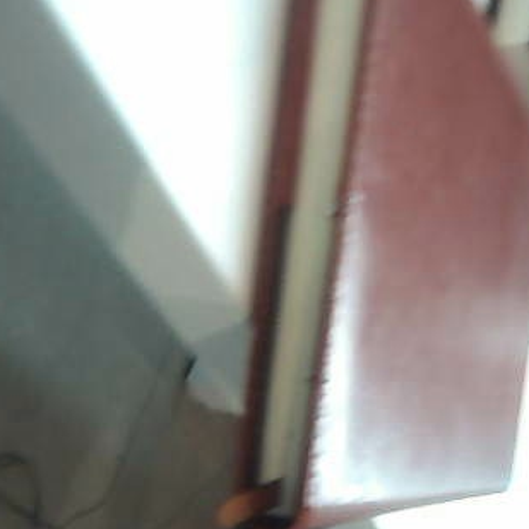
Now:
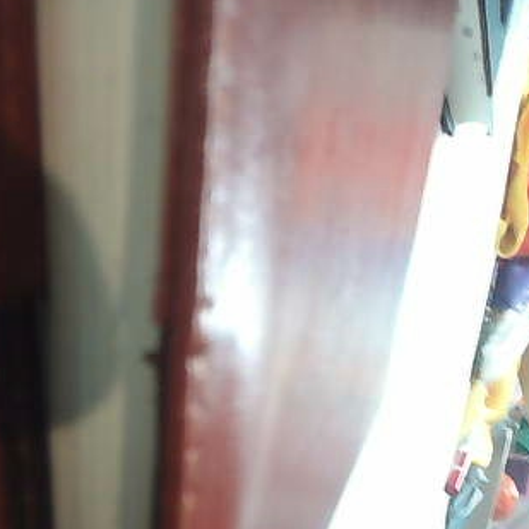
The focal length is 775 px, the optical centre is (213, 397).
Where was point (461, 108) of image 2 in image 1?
out of view
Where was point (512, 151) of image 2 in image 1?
out of view
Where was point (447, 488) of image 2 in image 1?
out of view
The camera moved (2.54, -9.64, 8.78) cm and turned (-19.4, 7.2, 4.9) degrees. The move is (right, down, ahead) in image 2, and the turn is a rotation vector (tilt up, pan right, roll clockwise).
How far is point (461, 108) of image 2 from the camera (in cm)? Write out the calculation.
Same point in image 1: out of view, so can't triangulate
Depth by eye ≈ 34.8 cm
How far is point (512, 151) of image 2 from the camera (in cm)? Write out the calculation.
Same point in image 1: out of view, so can't triangulate
Depth by eye ≈ 81.7 cm
